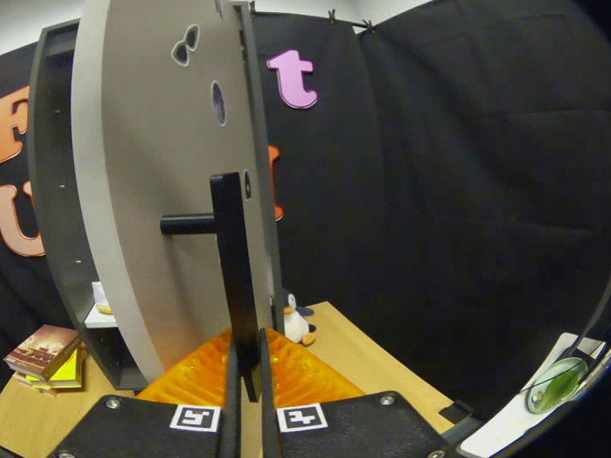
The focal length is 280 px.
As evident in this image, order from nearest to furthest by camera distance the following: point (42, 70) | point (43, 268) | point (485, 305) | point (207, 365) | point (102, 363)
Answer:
point (207, 365)
point (42, 70)
point (102, 363)
point (43, 268)
point (485, 305)

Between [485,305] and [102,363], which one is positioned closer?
[102,363]

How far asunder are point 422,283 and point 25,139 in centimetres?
153.8

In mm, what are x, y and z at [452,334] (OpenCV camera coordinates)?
(602, 476, 953)

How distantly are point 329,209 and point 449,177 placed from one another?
454mm

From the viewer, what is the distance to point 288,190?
3.180 ft

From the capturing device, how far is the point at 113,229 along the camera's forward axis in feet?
0.29

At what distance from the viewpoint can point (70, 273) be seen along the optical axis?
350 millimetres

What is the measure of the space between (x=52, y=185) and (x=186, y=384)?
451mm

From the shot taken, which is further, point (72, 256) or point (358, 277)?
point (358, 277)

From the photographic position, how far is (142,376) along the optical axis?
1.439 ft

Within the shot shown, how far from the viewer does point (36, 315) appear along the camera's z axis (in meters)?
0.62

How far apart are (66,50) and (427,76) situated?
1035mm

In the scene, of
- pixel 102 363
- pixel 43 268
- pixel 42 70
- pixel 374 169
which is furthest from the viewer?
pixel 374 169

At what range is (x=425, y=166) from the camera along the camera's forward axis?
3.090 ft

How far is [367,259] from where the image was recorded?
1.14 meters

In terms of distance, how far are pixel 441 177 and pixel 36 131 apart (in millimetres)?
1085

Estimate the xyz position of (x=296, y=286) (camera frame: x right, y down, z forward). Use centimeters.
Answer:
(-2.8, 25.1, 106.9)

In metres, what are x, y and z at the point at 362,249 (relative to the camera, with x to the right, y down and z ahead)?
(0.230, 0.095, 1.118)

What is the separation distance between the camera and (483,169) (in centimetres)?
76.2

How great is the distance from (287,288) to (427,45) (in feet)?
3.79

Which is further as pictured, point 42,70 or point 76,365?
point 76,365

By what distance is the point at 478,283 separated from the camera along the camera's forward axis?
2.792ft
